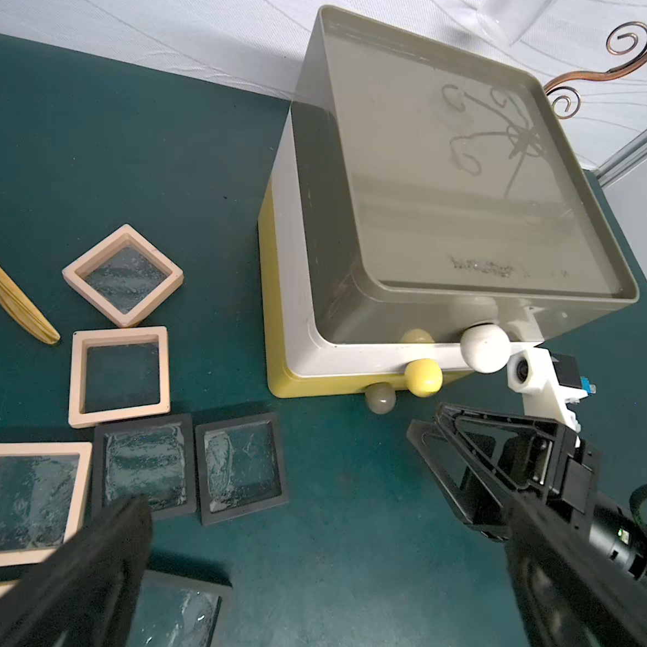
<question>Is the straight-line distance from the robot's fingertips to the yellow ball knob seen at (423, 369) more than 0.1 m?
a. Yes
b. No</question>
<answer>a. Yes</answer>
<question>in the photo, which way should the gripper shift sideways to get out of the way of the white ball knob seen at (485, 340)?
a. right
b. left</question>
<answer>b. left</answer>
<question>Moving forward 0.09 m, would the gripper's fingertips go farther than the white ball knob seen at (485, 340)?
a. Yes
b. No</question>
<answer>b. No</answer>
